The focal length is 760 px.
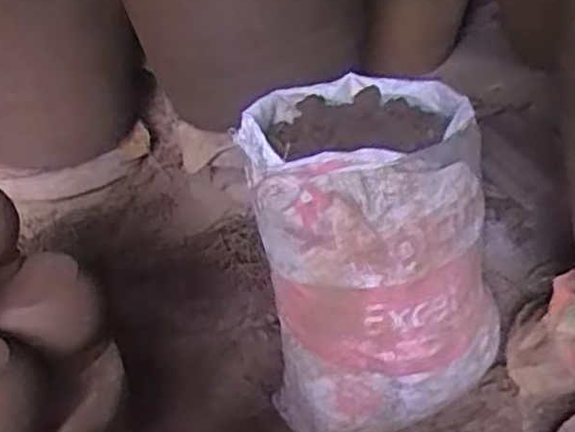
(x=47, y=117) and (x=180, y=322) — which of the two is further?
(x=47, y=117)

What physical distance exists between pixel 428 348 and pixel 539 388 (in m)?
0.161

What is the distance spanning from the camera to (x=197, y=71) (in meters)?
1.156

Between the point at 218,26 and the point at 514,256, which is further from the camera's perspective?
the point at 514,256

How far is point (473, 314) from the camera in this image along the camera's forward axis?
93.7 cm

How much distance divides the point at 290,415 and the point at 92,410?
316 mm

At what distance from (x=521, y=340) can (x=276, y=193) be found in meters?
0.388

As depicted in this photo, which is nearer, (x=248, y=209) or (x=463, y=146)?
(x=463, y=146)

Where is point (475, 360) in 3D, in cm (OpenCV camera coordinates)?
(23.5, 18.0, 95.9)

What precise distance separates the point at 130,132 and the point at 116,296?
0.336m

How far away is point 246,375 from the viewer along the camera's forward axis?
1.146 metres

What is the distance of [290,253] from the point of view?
0.881 metres

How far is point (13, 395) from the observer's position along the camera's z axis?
2.247ft

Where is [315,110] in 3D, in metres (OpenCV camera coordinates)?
(0.035, -0.134, 0.963)

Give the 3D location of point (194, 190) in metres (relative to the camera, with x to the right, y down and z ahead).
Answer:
(-0.179, -0.049, 1.454)

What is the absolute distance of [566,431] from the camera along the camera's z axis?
2.797 feet

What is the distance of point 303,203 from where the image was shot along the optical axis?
2.760ft

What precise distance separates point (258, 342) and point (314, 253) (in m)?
0.364

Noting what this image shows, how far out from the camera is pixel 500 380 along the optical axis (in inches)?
39.87

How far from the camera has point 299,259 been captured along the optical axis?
0.876m

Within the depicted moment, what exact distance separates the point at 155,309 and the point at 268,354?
250 millimetres

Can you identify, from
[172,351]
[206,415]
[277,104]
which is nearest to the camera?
[277,104]

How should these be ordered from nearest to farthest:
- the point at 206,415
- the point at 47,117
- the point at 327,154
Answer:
1. the point at 327,154
2. the point at 206,415
3. the point at 47,117
